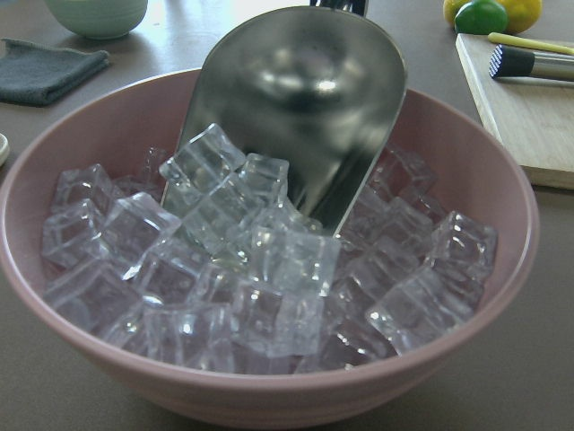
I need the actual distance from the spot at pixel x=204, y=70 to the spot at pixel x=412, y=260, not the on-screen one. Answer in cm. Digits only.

13.5

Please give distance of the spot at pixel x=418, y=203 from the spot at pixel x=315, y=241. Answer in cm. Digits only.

7.3

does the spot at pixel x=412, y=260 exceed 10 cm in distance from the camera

Yep.

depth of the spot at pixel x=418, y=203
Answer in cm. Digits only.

21.0

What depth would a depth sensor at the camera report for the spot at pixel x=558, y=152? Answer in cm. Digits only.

33.2

